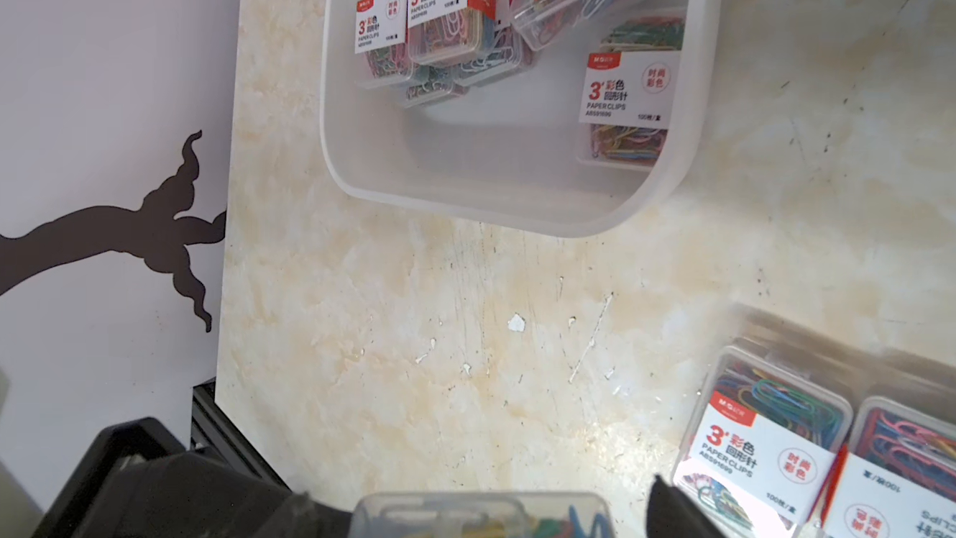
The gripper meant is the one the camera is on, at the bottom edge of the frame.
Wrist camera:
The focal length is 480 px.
sideways move needed to align with the white storage box at (473, 155)?
left 0.4in

What advance is still needed to bring the fingertips level with the white storage box at (473, 155)?
a) 10.0in b) 14.6in
a) 10.0in

